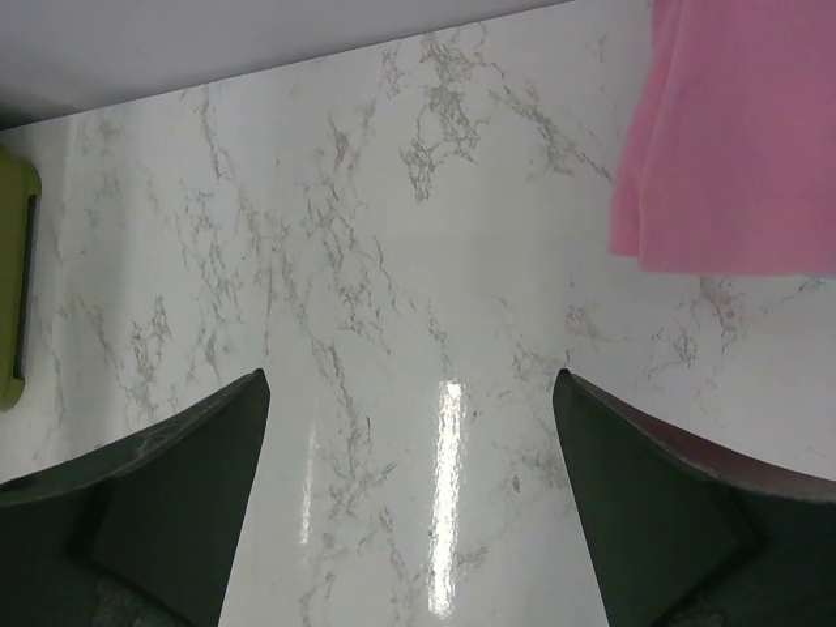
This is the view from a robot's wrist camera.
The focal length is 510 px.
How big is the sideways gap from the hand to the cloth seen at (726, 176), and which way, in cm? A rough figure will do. Right by 15 cm.
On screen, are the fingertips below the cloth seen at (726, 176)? Yes.
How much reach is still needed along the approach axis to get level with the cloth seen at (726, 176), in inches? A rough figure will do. Around 5 in.
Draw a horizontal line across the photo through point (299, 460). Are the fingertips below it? No.
